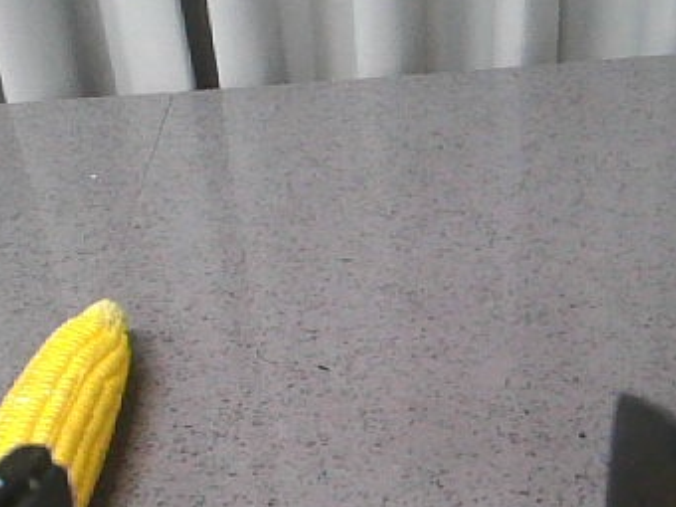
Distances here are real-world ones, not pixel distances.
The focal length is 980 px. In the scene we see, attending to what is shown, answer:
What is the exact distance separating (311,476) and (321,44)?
0.461 metres

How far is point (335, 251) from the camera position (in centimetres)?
57.0

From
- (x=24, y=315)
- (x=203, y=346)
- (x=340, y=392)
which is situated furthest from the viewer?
(x=24, y=315)

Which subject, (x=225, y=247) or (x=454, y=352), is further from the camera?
(x=225, y=247)

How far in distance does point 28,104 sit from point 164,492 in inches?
18.32

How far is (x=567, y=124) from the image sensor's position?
2.262 ft

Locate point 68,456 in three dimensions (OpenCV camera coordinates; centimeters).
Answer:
(-10.6, 8.0, 38.7)

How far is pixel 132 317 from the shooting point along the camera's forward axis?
20.81 inches

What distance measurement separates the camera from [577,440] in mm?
428

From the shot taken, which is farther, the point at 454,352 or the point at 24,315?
the point at 24,315

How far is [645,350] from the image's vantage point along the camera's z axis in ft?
1.563

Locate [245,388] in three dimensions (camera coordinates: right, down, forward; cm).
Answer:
(-4.5, 6.5, 47.2)

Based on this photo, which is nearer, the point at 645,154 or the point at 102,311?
the point at 102,311

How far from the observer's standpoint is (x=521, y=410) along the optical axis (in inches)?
17.56

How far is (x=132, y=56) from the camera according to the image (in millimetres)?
782

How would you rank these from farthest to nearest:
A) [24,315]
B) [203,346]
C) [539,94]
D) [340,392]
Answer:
[539,94] > [24,315] > [203,346] > [340,392]

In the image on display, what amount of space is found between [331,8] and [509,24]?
0.142m

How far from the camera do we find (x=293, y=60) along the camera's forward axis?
0.808m

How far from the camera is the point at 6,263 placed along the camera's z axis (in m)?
0.584

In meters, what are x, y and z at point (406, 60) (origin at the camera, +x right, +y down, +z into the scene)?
(0.056, -0.157, 0.796)

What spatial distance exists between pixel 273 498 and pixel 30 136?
0.428m

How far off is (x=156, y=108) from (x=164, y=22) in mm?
67

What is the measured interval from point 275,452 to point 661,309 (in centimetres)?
21.3
